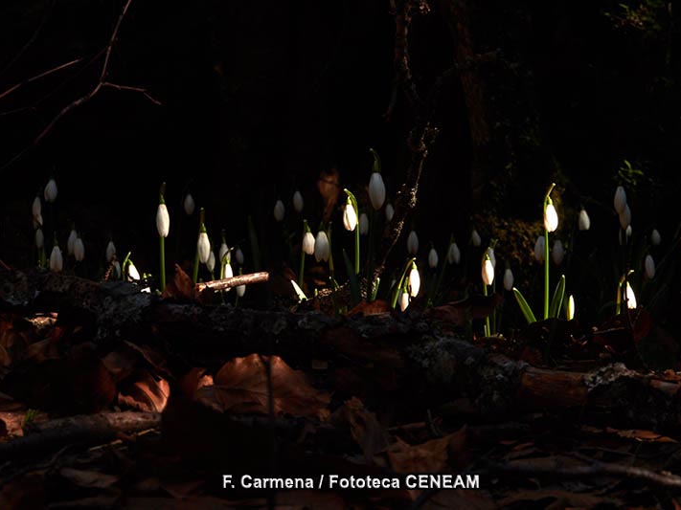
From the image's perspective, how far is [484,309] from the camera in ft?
7.46

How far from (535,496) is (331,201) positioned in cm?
486

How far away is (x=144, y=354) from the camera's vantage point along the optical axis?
5.72ft

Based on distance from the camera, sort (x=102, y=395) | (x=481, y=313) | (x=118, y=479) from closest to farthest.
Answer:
(x=118, y=479), (x=102, y=395), (x=481, y=313)

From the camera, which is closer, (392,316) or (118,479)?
(118,479)

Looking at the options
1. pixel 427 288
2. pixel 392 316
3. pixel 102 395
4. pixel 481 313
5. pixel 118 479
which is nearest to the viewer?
pixel 118 479

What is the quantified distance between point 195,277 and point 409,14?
1.60 metres

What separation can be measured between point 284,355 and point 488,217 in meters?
2.84

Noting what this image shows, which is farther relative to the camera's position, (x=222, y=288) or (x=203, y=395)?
(x=222, y=288)

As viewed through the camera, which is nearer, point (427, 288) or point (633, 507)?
point (633, 507)

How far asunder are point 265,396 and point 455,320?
915 mm

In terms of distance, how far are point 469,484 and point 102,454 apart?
0.61 metres

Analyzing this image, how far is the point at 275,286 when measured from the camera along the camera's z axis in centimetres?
337

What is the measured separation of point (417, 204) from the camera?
5.08m

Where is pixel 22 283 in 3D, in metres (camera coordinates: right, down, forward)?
(-0.95, 0.09, 2.34)

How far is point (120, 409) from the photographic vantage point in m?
1.60

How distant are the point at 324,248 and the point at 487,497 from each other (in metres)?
2.80

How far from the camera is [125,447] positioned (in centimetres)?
140

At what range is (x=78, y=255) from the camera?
4.47m

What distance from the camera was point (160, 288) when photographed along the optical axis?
12.3ft

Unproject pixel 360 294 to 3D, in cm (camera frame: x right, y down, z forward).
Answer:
(8, 16, 309)

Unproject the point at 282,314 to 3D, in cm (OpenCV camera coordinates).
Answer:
(-14, 14, 190)

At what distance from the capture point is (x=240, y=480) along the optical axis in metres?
1.20
